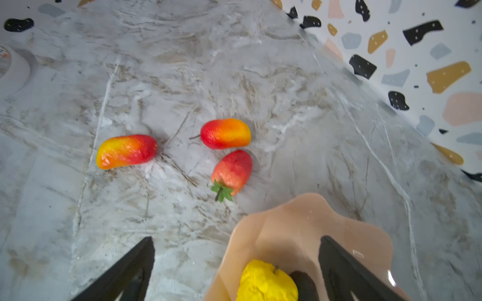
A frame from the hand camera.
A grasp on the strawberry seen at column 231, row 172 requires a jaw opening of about 46 mm.
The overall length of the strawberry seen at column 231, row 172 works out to 75 mm.
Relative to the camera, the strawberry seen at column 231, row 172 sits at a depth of 235 mm.
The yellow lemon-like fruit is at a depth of 175 mm.
